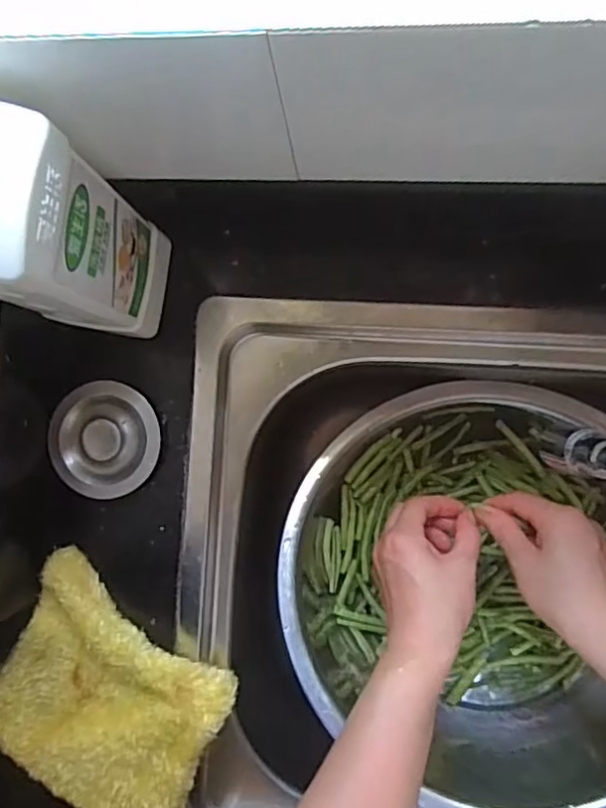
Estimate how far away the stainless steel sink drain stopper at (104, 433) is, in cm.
45.5
